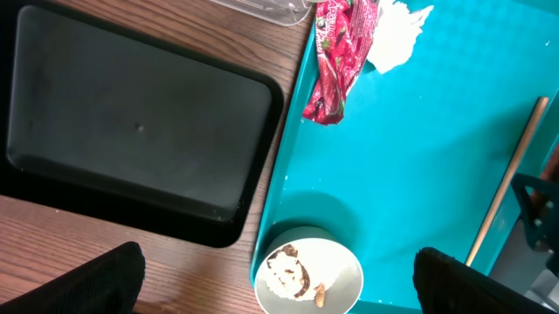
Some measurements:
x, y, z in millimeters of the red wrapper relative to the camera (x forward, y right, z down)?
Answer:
(253, 59, -127)
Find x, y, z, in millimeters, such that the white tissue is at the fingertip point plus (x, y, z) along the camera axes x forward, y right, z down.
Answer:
(156, 108, -154)
